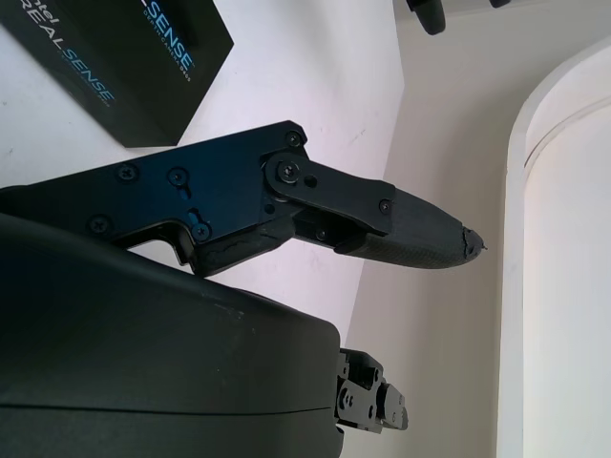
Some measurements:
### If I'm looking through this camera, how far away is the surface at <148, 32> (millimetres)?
about 189 millimetres

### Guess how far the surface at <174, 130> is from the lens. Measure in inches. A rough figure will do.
about 8 inches

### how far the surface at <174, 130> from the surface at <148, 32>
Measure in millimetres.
about 50 millimetres

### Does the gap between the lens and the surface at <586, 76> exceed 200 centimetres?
no

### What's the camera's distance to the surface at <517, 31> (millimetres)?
about 1149 millimetres

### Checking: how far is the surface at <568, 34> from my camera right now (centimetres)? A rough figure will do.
about 110 centimetres

